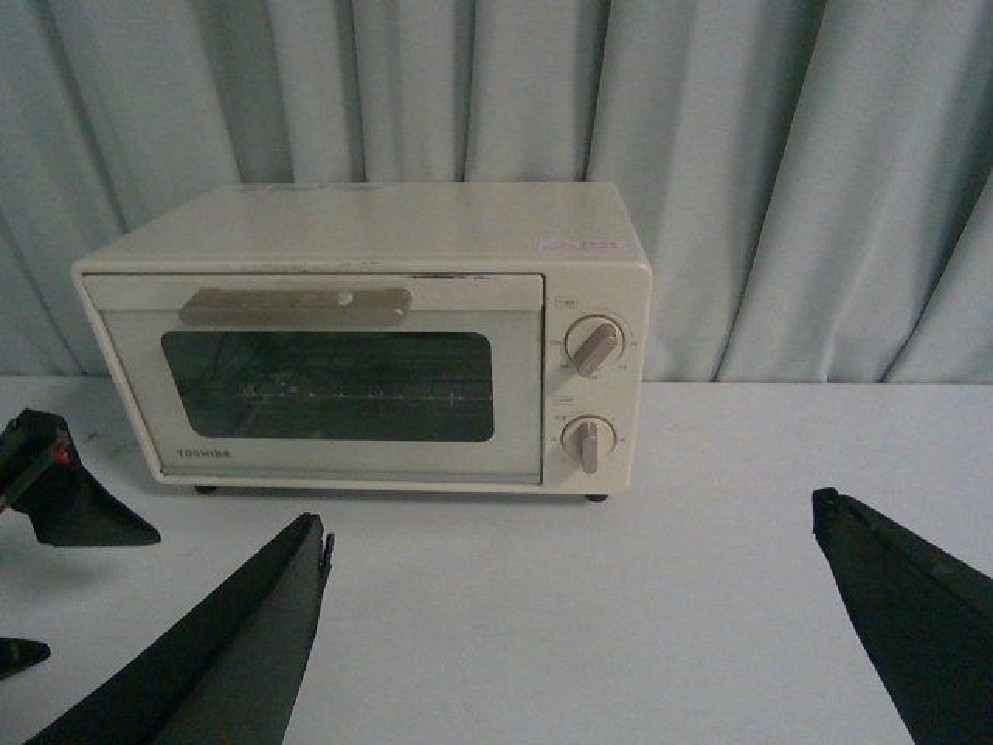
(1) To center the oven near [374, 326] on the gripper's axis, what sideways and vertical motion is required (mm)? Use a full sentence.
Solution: The sideways and vertical offset from the gripper's axis to the oven near [374, 326] is 80 millimetres left and 83 millimetres down.
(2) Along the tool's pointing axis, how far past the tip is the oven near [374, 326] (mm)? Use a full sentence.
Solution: The approach depth from the fingertips to the oven near [374, 326] is about 250 millimetres.
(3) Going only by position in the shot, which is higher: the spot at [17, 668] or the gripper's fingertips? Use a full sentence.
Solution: In the shot, the gripper's fingertips appear higher than the spot at [17, 668].
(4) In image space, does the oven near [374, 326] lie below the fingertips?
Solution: No.
